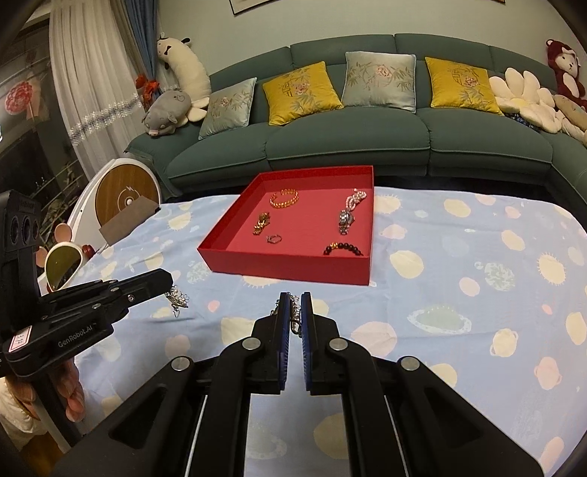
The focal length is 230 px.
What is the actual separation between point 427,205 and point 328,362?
14.18 inches

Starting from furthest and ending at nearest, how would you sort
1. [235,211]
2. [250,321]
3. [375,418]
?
[235,211] > [250,321] > [375,418]

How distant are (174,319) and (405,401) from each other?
0.315 meters

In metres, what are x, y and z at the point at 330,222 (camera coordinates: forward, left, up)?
(0.373, -0.059, 0.026)

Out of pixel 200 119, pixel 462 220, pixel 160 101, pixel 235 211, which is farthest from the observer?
pixel 200 119

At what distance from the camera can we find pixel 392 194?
0.388 metres

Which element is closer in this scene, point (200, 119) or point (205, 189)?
point (205, 189)

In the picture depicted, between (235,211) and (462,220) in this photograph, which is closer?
(462,220)

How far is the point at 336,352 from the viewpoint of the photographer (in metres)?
0.073

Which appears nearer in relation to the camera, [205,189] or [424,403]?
[424,403]

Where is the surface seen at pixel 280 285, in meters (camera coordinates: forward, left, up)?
(0.293, 0.017, -0.060)

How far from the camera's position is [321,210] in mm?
404

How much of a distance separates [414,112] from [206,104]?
4.571ft

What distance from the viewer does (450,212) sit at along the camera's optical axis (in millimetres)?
315

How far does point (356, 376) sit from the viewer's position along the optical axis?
0.062 metres

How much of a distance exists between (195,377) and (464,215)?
40.2 centimetres

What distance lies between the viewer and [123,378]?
8.34 inches

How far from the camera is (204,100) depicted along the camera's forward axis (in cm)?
142.5

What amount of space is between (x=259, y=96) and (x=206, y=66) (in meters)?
0.760

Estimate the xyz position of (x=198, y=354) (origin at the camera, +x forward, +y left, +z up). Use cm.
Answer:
(23.5, 11.4, -13.8)

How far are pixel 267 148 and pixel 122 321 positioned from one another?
2.921 ft

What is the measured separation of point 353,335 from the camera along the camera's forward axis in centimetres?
21.6

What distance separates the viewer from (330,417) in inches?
6.15
